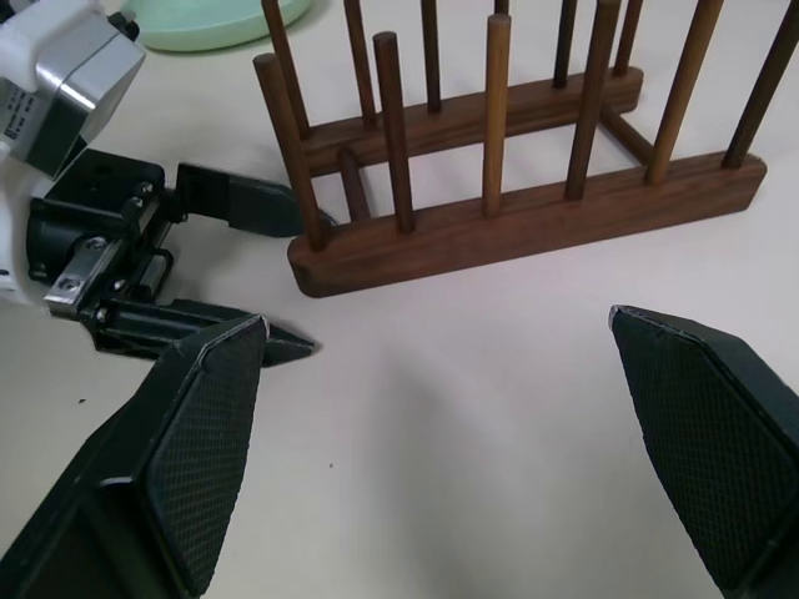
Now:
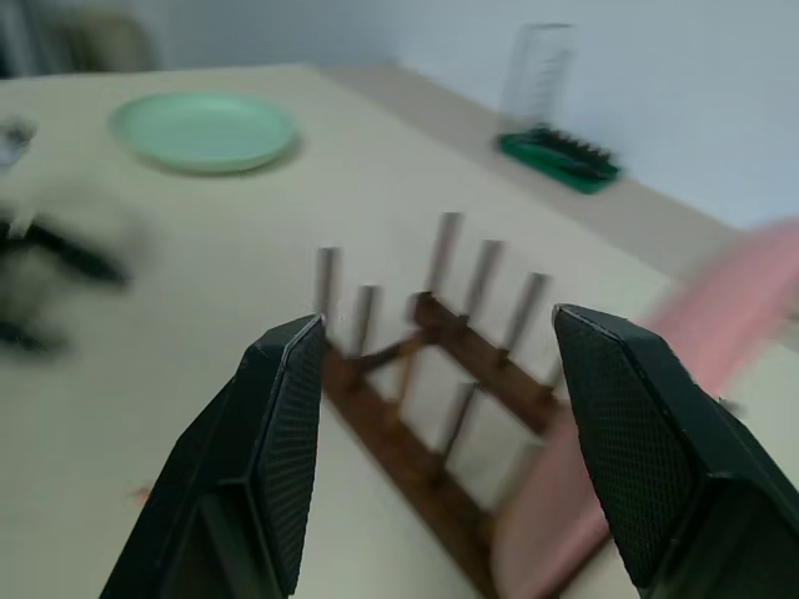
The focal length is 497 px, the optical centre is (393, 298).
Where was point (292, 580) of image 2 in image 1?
on the gripper
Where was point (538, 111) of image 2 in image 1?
out of view
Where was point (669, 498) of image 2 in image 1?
on the gripper
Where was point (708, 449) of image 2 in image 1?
on the gripper
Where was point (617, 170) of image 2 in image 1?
out of view
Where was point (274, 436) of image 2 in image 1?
on the gripper
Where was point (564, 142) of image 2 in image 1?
out of view
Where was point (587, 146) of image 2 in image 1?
out of view
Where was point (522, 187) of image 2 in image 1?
out of view
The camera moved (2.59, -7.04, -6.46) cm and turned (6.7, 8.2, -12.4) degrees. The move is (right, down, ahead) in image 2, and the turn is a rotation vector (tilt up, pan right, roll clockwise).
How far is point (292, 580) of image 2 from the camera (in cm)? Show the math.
Same point in image 1: it moves with the camera, so can't triangulate
Depth by eye: about 7.3 cm
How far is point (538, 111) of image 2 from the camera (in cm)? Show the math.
Same point in image 1: out of view, so can't triangulate
Depth by eye: about 71.7 cm
